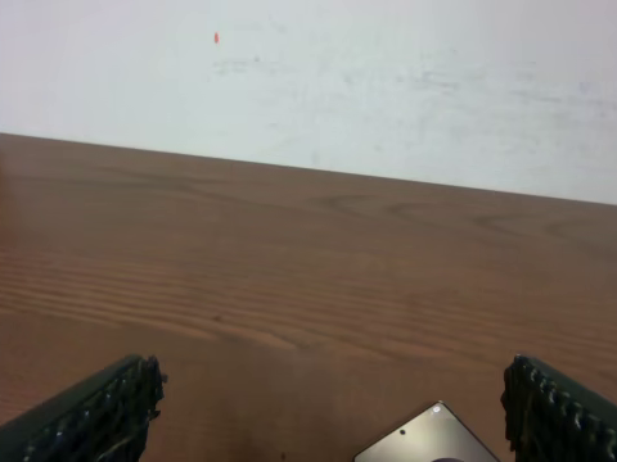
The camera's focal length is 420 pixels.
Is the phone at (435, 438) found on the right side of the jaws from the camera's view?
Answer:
Yes
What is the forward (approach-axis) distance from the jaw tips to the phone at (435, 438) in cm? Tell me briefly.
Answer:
10.4 cm ahead.
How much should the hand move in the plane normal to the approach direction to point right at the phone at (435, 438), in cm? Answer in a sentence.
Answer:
Move the gripper 6.3 cm to the right and 15.6 cm down.
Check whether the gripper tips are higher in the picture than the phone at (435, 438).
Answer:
Yes.
